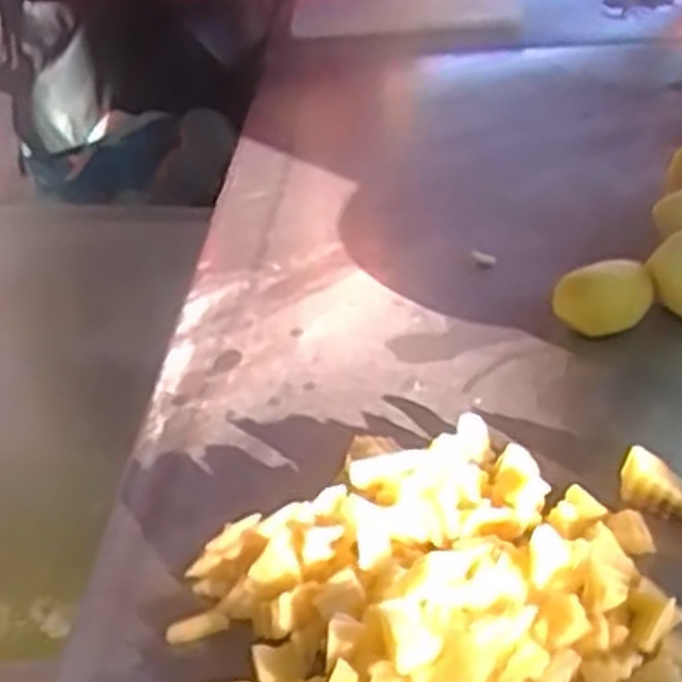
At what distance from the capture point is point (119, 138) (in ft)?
3.92

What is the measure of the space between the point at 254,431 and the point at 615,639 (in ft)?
0.84

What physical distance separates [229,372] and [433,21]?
2.249 ft

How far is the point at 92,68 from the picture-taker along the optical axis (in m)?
1.15

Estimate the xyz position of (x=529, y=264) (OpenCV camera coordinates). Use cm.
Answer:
(13.3, -5.3, 70.5)

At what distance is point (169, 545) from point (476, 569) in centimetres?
16.7

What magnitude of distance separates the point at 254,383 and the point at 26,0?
0.71 m

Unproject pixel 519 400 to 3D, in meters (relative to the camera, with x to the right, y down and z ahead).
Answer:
(0.106, 0.035, 0.591)

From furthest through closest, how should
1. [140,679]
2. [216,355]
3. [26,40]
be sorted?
[26,40] → [216,355] → [140,679]

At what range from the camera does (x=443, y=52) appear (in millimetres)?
1114

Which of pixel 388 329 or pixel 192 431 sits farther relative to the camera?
pixel 388 329

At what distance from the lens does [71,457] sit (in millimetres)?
1281

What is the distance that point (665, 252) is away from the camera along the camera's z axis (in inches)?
25.02

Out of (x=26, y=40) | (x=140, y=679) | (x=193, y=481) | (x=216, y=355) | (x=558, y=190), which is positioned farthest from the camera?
(x=26, y=40)

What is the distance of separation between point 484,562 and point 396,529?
48mm

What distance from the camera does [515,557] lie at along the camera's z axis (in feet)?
1.52

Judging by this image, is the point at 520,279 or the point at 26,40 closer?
the point at 520,279

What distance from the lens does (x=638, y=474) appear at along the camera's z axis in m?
0.50

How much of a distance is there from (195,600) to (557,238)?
37.8 centimetres

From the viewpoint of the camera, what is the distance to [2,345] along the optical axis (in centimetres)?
127.6

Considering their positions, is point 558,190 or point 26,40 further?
point 26,40

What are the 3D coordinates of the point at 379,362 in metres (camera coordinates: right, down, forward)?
(0.025, 0.014, 0.638)

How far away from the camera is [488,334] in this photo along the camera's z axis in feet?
2.14
